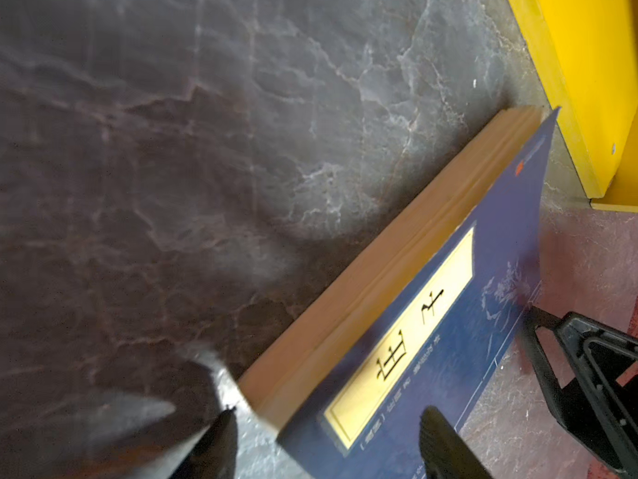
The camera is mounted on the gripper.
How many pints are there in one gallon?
Eight pints
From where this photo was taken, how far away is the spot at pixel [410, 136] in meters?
~0.13 m
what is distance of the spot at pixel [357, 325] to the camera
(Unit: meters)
~0.10 m
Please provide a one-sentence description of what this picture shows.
A thick paperback with a dark blue cover and a pale yellow title panel rests on a dark, marbled grey surface, with dark gripper tips, a black object and a bright yellow object at the edges of the view.
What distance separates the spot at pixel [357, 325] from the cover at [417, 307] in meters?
~0.03 m
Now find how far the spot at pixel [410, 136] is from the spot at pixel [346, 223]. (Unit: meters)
~0.05 m
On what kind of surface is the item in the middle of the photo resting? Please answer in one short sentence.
The book is on a dark grey surface with a marbled pattern.
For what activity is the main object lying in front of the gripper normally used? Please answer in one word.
Reading
